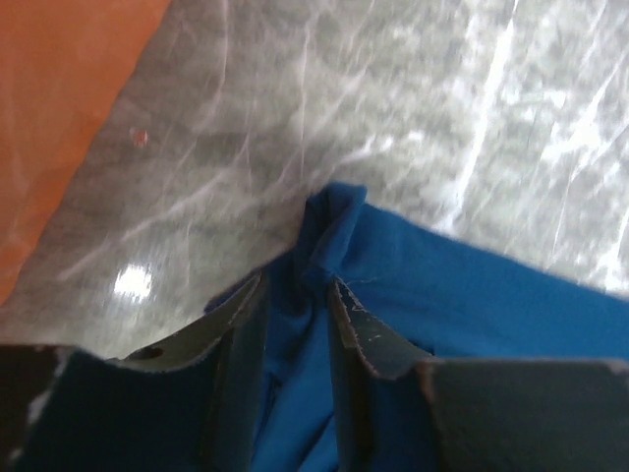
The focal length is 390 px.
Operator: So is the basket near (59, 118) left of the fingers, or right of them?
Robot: Left
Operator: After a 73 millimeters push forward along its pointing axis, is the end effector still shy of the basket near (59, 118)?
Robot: No
